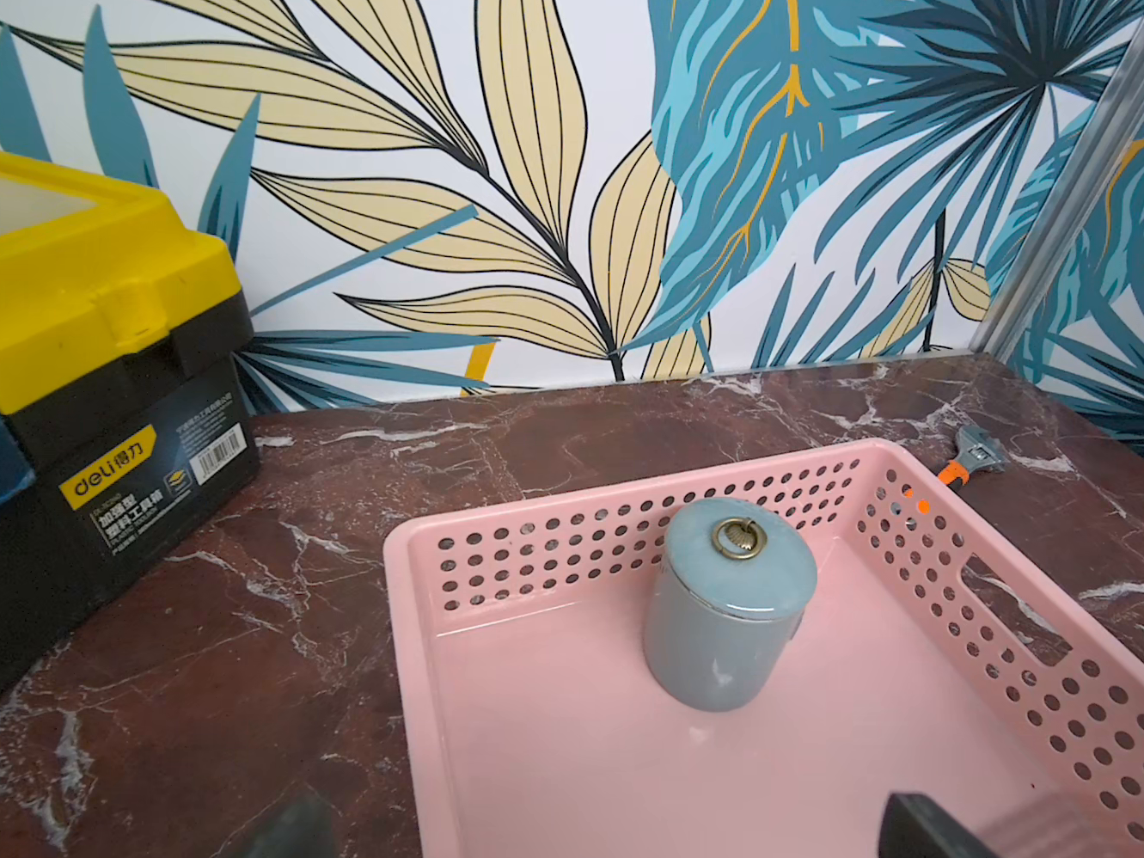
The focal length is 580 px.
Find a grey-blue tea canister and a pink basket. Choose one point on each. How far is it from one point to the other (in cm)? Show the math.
Grey-blue tea canister: at (735, 585), depth ≈ 27.8 cm
Pink basket: at (648, 843), depth ≈ 27.5 cm
Difference in the image plane ≈ 12.2 cm
Depth difference = 27.8 - 27.5 = 0.3 cm
Total distance = √(difference in the image plane² + depth difference²) = √(12.2² + 0.3²) = 12.2 cm
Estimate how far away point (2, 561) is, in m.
0.268
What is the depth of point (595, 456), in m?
0.490
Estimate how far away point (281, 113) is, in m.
0.392
